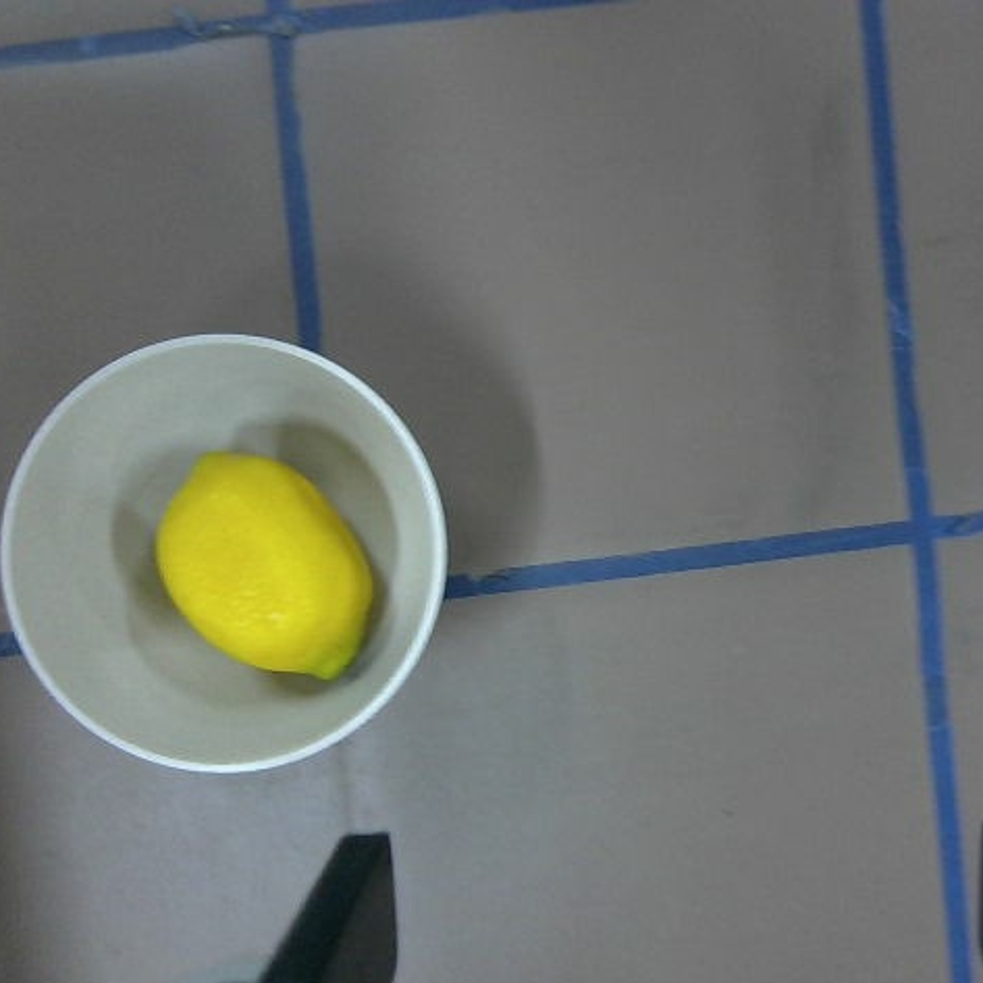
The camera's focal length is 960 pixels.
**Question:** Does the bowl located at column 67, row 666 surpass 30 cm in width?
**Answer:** No

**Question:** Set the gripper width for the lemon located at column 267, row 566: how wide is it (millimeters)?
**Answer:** Just about 85 mm.

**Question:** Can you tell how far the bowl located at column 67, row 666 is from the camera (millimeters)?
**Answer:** Its depth is about 336 mm.

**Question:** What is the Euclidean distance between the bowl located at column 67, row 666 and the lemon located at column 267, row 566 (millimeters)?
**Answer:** Around 77 mm, point to point.

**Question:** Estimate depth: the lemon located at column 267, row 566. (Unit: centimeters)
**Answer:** Roughly 34.0 cm.

